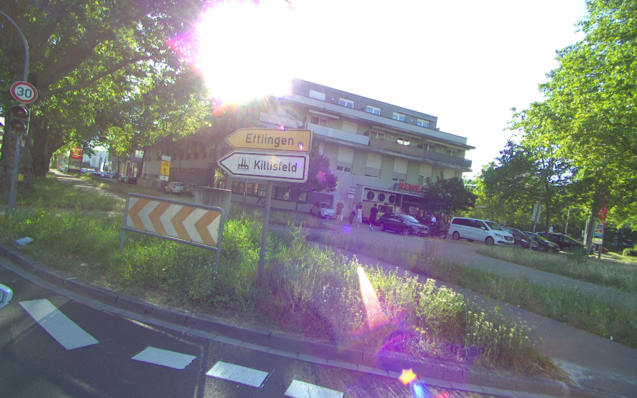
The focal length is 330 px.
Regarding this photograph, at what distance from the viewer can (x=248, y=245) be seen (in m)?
7.05

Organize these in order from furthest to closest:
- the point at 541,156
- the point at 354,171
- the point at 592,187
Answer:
the point at 354,171 > the point at 541,156 > the point at 592,187

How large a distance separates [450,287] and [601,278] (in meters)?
8.38

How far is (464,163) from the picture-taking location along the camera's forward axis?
4215cm

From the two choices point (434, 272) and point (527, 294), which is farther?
point (434, 272)

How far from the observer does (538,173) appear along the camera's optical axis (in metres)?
26.8

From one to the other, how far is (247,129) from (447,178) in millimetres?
27564

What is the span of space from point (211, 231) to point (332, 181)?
26695 mm

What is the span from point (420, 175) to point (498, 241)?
63.9ft

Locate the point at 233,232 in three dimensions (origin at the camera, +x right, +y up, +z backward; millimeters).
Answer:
(-2123, -571, -8036)

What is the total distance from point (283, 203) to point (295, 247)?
2947 centimetres

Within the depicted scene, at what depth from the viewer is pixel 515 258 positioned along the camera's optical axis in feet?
47.6

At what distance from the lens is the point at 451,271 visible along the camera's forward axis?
27.4ft

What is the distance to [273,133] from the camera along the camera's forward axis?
3505 centimetres

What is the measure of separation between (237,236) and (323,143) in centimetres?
3035

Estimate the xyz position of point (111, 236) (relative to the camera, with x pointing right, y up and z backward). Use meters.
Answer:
(-3.85, -0.52, -6.05)

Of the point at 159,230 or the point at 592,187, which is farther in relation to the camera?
the point at 592,187

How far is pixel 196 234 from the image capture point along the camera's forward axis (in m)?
5.07

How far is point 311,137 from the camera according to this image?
1234 inches

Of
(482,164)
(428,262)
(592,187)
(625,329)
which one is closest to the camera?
(625,329)

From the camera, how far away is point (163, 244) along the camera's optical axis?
20.4 feet

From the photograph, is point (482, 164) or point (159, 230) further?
point (482, 164)

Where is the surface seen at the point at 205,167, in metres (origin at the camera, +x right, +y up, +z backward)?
(-16.52, 5.52, -47.15)
